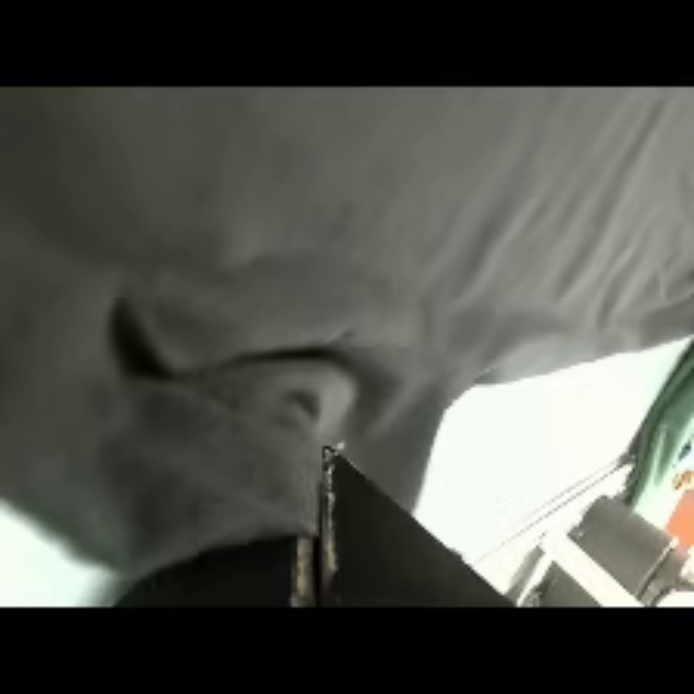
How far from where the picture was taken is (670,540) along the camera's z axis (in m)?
0.585

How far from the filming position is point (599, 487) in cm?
61.1

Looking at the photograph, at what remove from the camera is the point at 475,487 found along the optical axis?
0.402 metres

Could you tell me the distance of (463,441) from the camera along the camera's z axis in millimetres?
355

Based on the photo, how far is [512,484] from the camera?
0.449 metres

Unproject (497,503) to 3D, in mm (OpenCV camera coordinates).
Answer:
(103, 86, 442)

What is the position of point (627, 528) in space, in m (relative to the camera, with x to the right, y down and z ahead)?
(0.249, 0.139, 0.609)

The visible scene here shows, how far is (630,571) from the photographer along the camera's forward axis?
593 mm

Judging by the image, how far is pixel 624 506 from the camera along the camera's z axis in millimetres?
622

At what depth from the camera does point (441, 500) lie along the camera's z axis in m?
0.372

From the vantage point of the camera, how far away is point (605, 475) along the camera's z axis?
60.7 centimetres
